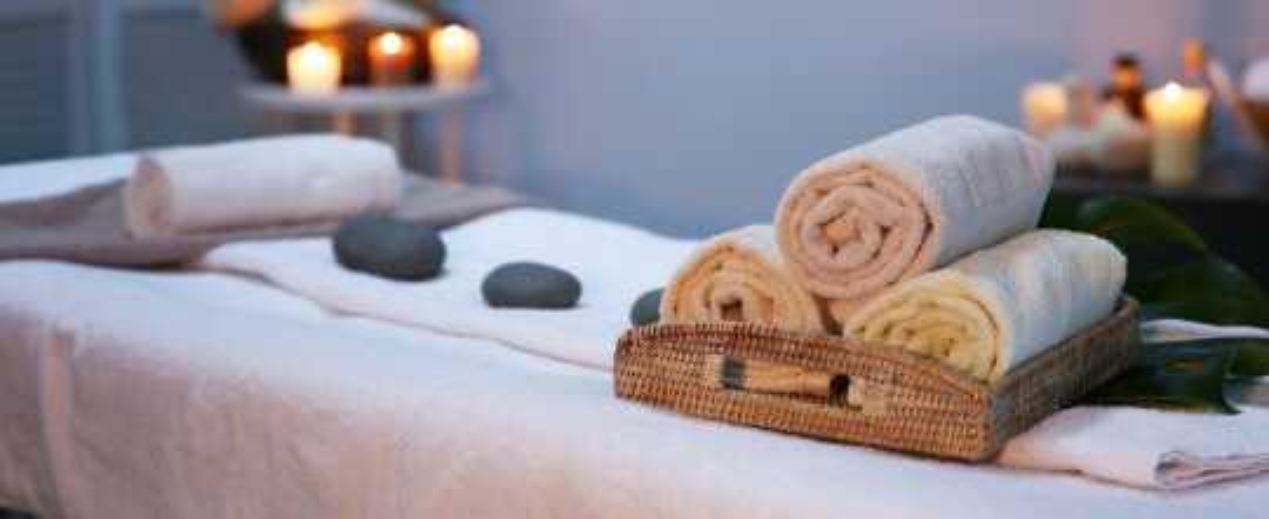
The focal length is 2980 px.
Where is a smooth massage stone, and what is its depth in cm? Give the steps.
Position in the image: (388, 247)
Edges: (334, 238), (442, 257)
Span in pixels = √((442 - 334)² + (257 - 238)²) = 110 px
Physical span ≈ 10.3 cm
Distance = focal length · physical span / span in pixels = 2980 · 10.3 / 110 = 279.0 cm
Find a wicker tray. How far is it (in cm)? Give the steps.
Position in the image: (861, 383)
Edges: (616, 379), (1115, 374)
Span in pixels = √((1115 - 616)² + (379 - 374)²) = 499 px
Physical span ≈ 37.8 cm
Distance = focal length · physical span / span in pixels = 2980 · 37.8 / 499 = 225.7 cm
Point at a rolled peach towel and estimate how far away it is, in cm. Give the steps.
Position in the image: (259, 184)
Edges: (125, 198), (400, 170)
Span in pixels = √((400 - 125)² + (198 - 170)²) = 276 px
Physical span ≈ 27.5 cm
Distance = focal length · physical span / span in pixels = 2980 · 27.5 / 276 = 296.9 cm
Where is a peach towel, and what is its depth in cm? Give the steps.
Position in the image: (908, 205)
Edges: (783, 252), (1049, 153)
Span in pixels = √((1049 - 783)² + (252 - 153)²) = 284 px
Physical span ≈ 21.5 cm
Distance = focal length · physical span / span in pixels = 2980 · 21.5 / 284 = 225.6 cm
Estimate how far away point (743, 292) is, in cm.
231.7
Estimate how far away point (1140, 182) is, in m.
3.747
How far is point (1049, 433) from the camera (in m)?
2.224
